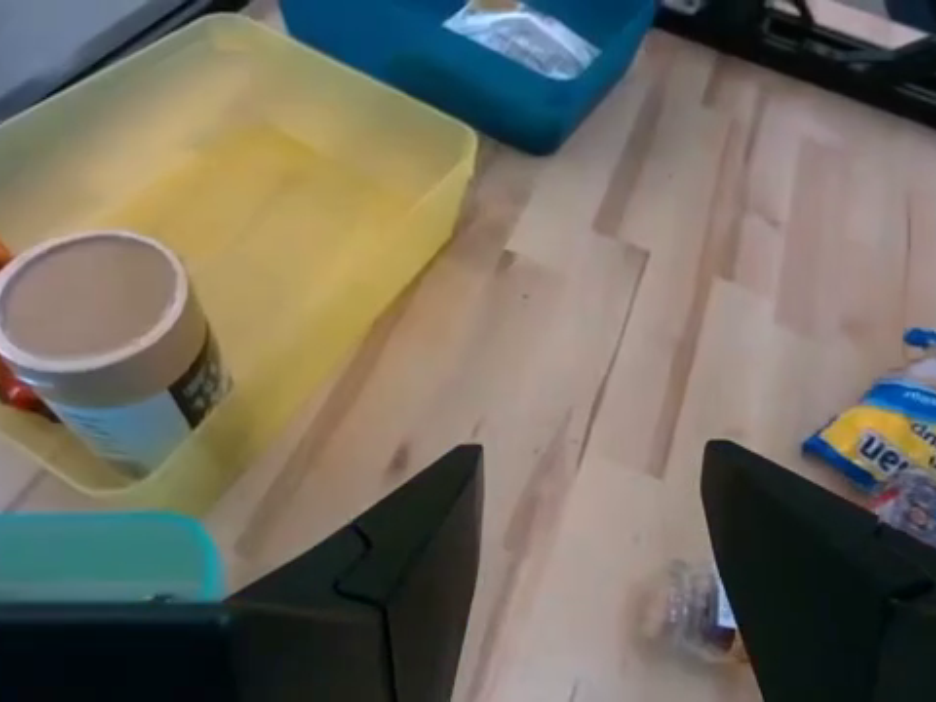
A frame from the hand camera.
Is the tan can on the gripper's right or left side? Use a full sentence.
The lateral correction needed for the tan can is to the left.
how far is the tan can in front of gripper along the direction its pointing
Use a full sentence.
Depth-wise, along the approach, the tan can lies in front of the fingers by 9.2 centimeters.
